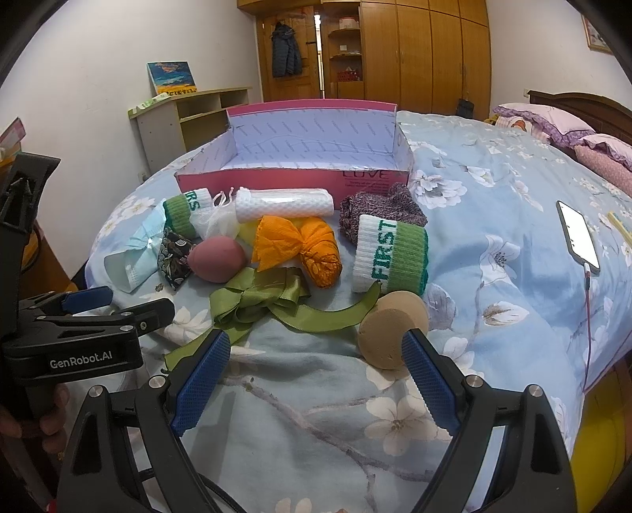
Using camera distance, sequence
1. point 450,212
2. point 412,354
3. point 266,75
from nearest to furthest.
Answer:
point 412,354, point 450,212, point 266,75

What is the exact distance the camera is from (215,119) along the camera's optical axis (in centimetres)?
184.7

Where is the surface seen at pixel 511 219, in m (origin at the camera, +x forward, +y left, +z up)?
(0.215, -0.230, 0.054)

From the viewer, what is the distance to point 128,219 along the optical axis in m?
0.28

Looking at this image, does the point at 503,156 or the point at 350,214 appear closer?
the point at 350,214

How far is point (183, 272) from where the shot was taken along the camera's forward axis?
19.4 centimetres

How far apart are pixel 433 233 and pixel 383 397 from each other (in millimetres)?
152

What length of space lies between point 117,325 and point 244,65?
3.37m

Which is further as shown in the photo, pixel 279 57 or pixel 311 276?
pixel 279 57

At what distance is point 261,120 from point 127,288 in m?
0.32

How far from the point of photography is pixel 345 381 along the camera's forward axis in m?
0.12

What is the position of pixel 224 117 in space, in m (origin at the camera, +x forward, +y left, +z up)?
(1.963, 0.912, 1.467)

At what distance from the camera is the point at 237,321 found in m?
0.16

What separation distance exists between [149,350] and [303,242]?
139 mm

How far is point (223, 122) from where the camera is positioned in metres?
1.98

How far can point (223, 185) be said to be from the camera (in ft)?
0.83

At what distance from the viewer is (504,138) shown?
2.290 feet

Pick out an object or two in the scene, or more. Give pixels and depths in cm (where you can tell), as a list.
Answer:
- orange cloth (300, 245): 17.0 cm
- phone (579, 237)
- white towel roll (284, 201): 18.5 cm
- pink sponge egg (219, 259): 17.9 cm
- open pink box (292, 180): 23.2 cm
- low shelf (190, 118): 117.4 cm
